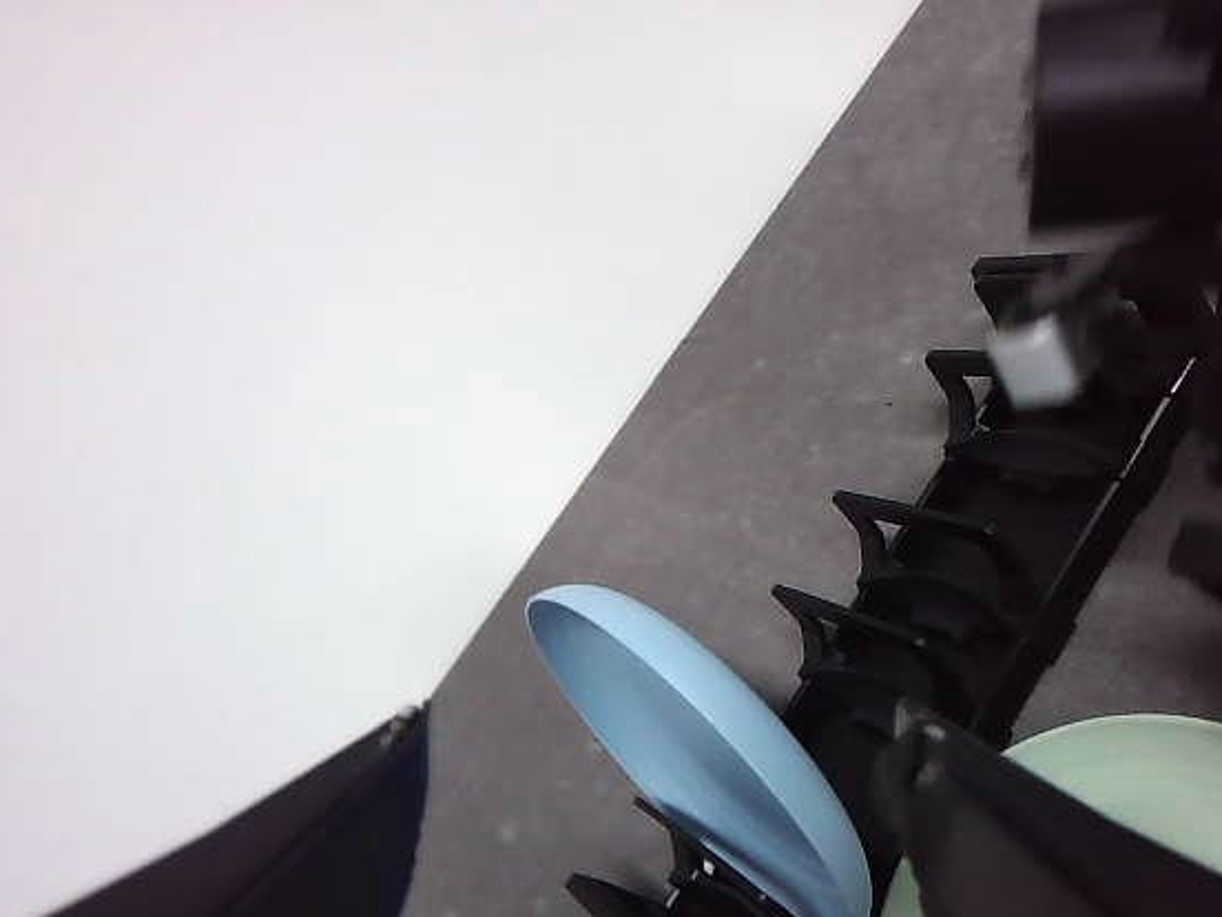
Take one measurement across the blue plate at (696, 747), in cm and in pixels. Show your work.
Actual span: about 18.0 cm
Edges: (548, 592), (869, 913)
Span in pixels = sqrt((869 - 548)^2 + (913 - 592)^2) = 454 px
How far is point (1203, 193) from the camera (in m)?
0.25
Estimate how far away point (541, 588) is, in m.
0.82
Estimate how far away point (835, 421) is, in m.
0.69
